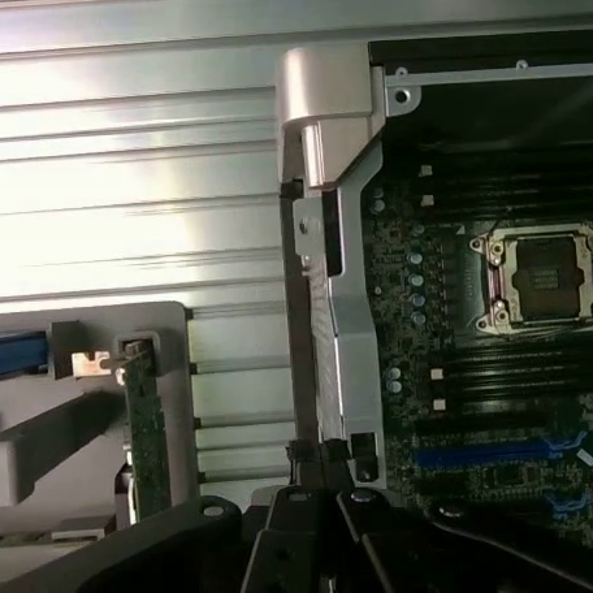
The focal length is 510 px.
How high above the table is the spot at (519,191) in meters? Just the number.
0.016

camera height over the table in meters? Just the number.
0.371

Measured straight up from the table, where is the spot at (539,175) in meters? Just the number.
0.016

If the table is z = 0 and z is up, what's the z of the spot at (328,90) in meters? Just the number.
0.165

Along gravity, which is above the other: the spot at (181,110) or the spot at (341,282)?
spot at (341,282)

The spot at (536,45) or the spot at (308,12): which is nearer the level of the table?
spot at (308,12)

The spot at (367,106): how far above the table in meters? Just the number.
0.166

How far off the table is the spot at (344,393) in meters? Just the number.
0.167

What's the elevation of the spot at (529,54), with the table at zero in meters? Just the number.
0.163

